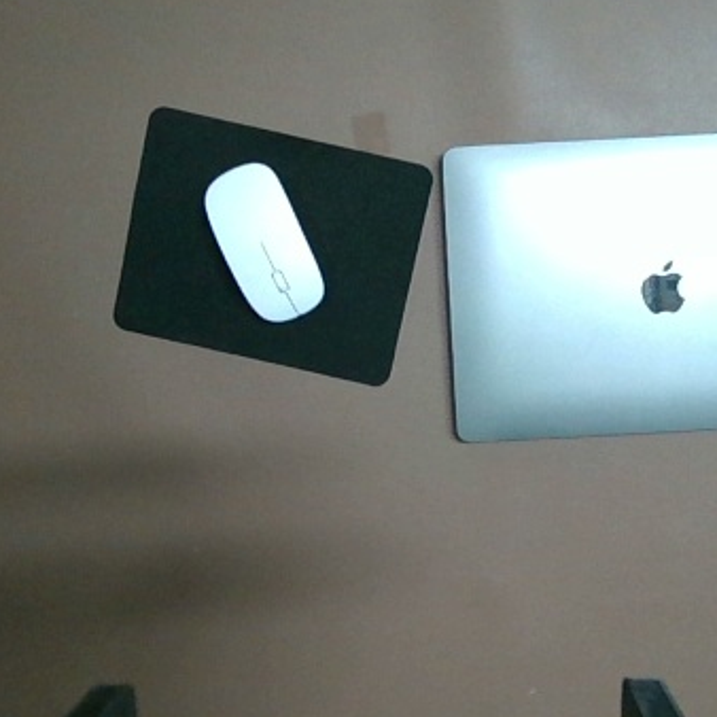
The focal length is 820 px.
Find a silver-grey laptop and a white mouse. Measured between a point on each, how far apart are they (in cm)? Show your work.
Silver-grey laptop: at (675, 283), depth ≈ 58.5 cm
White mouse: at (251, 215), depth ≈ 56.8 cm
Difference in the image plane ≈ 30.2 cm
Depth difference = 58.5 − 56.8 = 1.7 cm
Total distance = √(difference in the image plane² + depth difference²) = √(30.2² + 1.7²) = 30.2 cm
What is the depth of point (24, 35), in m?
0.574
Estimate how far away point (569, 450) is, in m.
0.607
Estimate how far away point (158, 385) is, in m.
0.603
